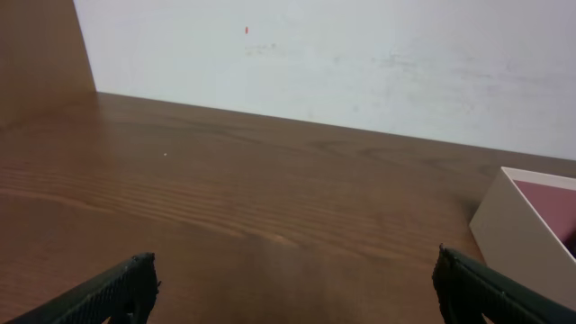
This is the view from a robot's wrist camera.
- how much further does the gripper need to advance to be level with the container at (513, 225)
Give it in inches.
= 6.2
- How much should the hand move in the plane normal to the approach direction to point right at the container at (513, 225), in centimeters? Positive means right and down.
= [22.0, 10.9]
